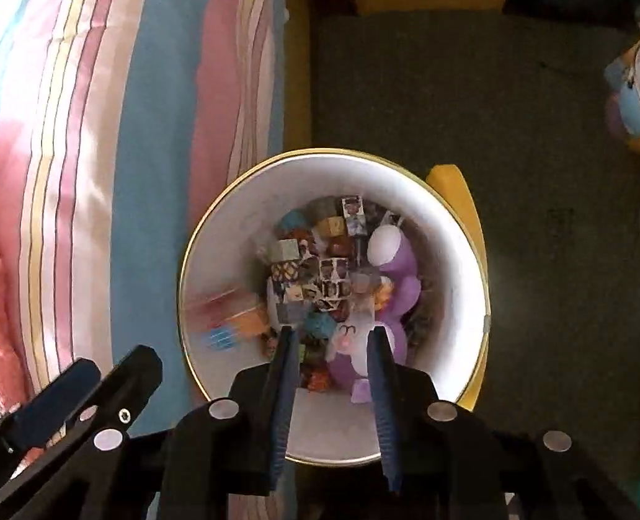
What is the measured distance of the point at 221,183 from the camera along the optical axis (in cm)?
36.0

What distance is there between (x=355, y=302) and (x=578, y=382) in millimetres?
630

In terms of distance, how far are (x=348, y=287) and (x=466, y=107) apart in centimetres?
55.0

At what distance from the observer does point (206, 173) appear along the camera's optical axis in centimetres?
33.5

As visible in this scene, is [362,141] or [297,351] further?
[362,141]

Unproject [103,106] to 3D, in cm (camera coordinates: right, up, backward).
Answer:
(-17.7, 12.2, -25.7)

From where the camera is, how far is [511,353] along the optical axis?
0.690m

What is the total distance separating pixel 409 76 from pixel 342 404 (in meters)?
0.667

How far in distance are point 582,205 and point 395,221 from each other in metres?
0.551

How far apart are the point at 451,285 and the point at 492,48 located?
2.190ft

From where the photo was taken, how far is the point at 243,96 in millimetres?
395

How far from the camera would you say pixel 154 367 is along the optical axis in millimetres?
142

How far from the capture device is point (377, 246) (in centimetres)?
37.8

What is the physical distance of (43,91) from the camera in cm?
25.6

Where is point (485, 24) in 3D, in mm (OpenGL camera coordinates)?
(374, 537, -698)

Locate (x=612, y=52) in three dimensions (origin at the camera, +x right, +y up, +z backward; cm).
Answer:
(71.4, 50.3, -63.3)

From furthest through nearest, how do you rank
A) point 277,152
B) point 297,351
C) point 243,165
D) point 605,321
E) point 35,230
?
point 605,321, point 277,152, point 243,165, point 35,230, point 297,351

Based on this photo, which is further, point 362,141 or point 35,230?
point 362,141

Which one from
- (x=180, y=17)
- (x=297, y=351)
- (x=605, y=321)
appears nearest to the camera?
(x=297, y=351)

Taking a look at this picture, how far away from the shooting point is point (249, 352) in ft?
1.268

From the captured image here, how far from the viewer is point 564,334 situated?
67.0 centimetres

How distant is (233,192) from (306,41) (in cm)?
61.4

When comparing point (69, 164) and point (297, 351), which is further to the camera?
point (69, 164)
